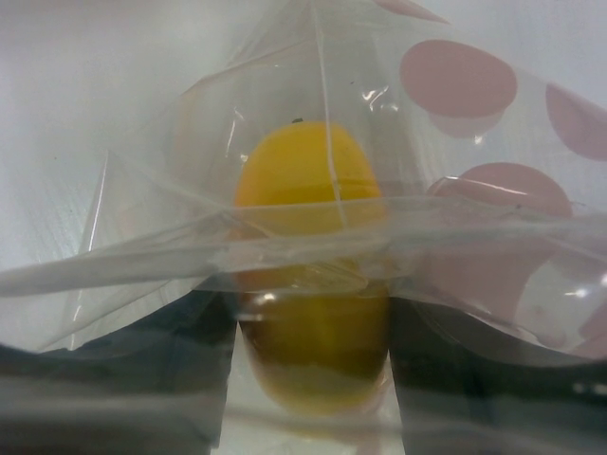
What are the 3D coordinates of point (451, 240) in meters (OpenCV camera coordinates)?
(0.066, 0.006, 0.169)

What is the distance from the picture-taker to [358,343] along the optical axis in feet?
0.356

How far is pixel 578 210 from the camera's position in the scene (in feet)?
0.565

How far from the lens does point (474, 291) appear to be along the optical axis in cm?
17.3

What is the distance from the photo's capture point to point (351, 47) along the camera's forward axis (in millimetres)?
156

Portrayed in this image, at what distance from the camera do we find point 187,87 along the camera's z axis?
0.502 ft

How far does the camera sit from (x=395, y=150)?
0.530 ft

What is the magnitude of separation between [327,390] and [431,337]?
0.136 ft

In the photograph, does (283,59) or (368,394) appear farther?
(283,59)

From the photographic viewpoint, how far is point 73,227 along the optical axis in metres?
0.160

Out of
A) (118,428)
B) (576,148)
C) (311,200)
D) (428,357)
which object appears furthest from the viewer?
(576,148)

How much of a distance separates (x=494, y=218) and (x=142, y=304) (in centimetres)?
17.0

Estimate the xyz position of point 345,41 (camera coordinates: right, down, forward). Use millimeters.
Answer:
(16, -79, 156)

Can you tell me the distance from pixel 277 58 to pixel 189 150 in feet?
0.180

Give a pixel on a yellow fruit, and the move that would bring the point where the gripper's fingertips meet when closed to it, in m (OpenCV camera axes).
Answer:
(308, 190), offset (-0.001, -0.030, -0.039)

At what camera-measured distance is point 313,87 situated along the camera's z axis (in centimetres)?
15.9

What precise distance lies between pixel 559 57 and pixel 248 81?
0.137 metres

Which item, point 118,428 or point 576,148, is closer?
point 118,428
